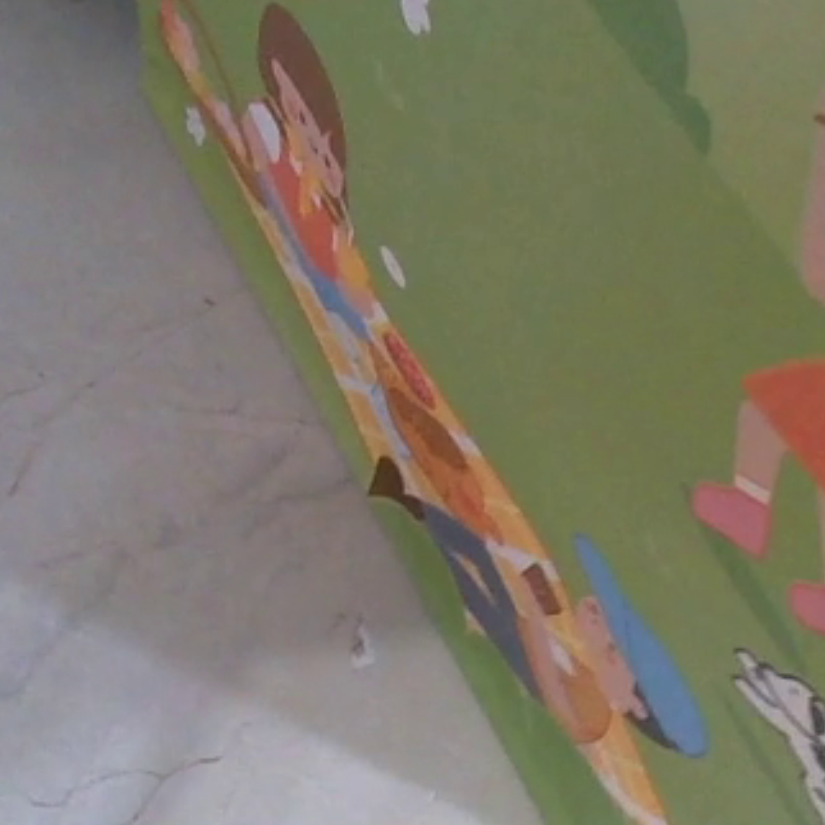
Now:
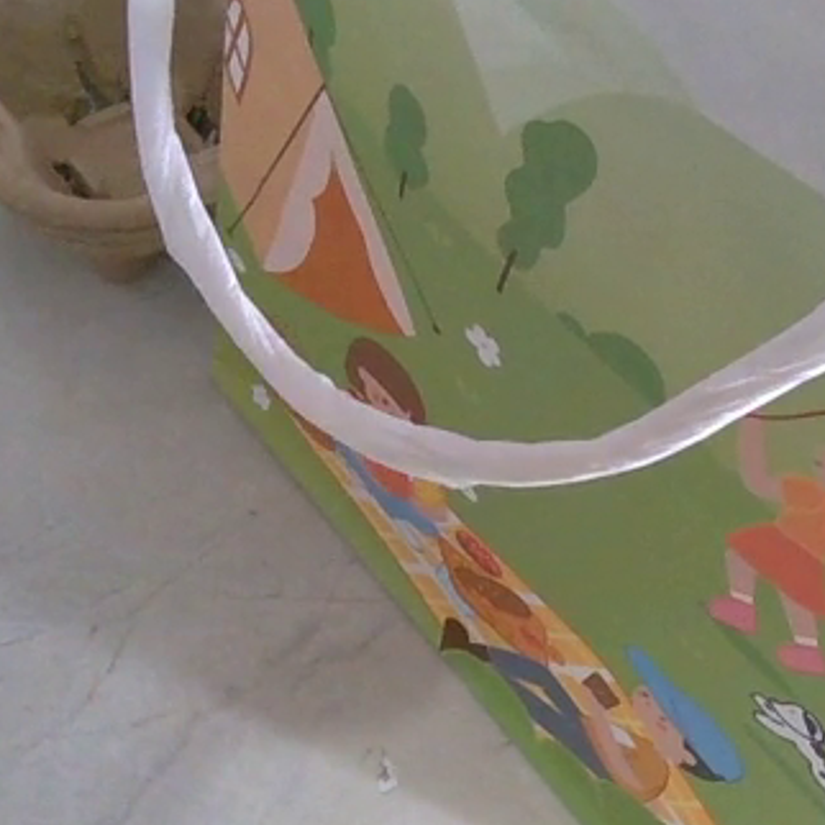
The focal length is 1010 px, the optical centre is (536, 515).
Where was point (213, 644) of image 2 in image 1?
[149, 468]
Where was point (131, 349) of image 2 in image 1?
[57, 69]
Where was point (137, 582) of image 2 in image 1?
[52, 381]
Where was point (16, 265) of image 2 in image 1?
out of view
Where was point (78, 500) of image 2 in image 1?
out of view
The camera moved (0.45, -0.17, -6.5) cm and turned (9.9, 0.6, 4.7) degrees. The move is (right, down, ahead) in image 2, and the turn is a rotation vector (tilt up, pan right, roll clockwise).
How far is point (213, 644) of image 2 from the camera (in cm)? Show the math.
Match in image 1: (149, 468)
Lens distortion: small
Corrected for the turn = (149, 468) rotated by (-9.9, -0.6, -4.7) degrees = (138, 676)
Parallax in x = 138 - 213 = -75 px
Pixels from centre = 138 - 536 = -398 px
Depth = (focal length * move right - pixels from centre * move ahead) / parallax = (1010 * 0.45 - (-398) * (-6.5)) / (-75) = (454.5 - 2587) / (-75) = -2132.5 / (-75) = 28.4 cm
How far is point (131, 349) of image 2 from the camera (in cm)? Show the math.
Match in image 1: (57, 69)
Lens distortion: small
Corrected for the turn = (57, 69) rotated by (-9.9, -0.6, -4.7) degrees = (44, 301)
Parallax in x = 44 - 131 = -87 px
Pixels from centre = 44 - 536 = -492 px
Depth = (focal length * move right - pixels from centre * move ahead) / parallax = (1010 * 0.45 - (-492) * (-6.5)) / (-87) = (454.5 - 3198) / (-87) = -2743.5 / (-87) = 31.5 cm
